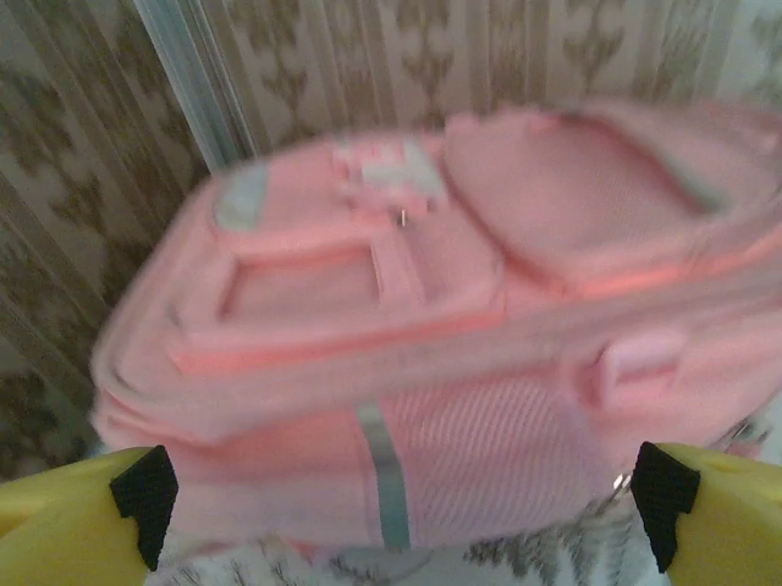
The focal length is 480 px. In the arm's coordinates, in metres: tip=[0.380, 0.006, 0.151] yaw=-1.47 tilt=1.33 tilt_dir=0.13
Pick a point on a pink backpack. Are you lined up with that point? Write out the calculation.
Pink backpack: pixel (392, 338)
Spot straight below the gripper: (426, 548)
Offset right in the picture ≈ -0.010 m
Offset up in the picture ≈ 0.086 m
Picture right, in the arm's axes = (cos(yaw), sin(yaw)) = (cos(-1.47), sin(-1.47)) = (0.101, -0.995)
Picture up, in the arm's axes = (-sin(yaw), cos(yaw)) = (0.995, 0.101)
Move = offset right × picture right + offset up × picture up = -0.010 × (0.101, -0.995) + 0.086 × (0.995, 0.101) = (0.085, 0.019) m
Target = tip + move = (0.380, 0.006) + (0.085, 0.019) = (0.465, 0.025) m
Distance to move = √(0.085² + 0.019²) = 0.087 m
Lined up (within 0.02 m)? 0.087 ≥ 0.02, so no
